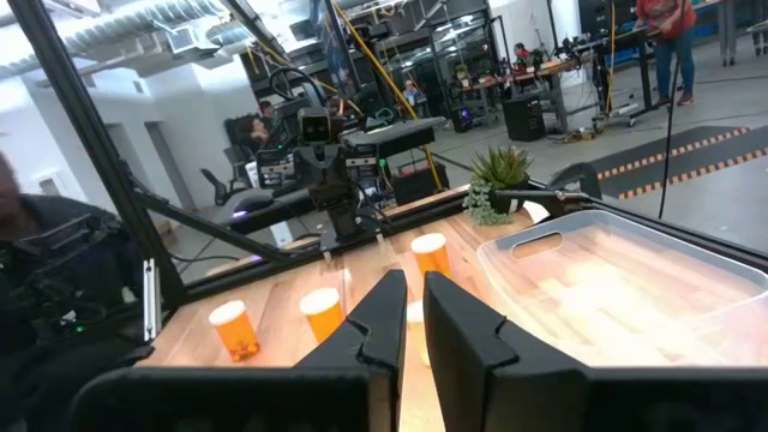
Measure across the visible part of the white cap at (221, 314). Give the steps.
True size ≈ 4.6 cm
Edge pixels: (209, 321), (243, 304)
Size in the image = sqrt((243 - 209)^2 + (321 - 304)^2) = 38 px
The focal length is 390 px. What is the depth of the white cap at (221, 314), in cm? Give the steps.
Depth = focal length * true size / size in the image = 390 * 4.6 / 38 = 47.2 cm
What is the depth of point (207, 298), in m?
0.754
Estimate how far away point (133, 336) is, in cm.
70.5
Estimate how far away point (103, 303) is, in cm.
79.1
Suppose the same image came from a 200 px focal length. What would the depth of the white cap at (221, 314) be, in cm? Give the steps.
Depth = focal length * true size / size in the image = 200 * 4.6 / 38 = 24.2 cm
